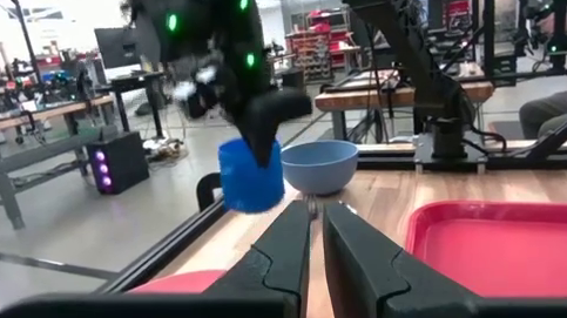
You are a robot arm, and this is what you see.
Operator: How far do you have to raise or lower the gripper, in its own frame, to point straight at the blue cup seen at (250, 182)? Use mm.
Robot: For the arm to point straight at the blue cup seen at (250, 182), its up/down shift in the gripper's own frame is 152 millimetres down.
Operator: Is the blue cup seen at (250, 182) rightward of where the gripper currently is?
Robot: No
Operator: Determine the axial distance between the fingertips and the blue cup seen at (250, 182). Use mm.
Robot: The blue cup seen at (250, 182) is 367 millimetres ahead.
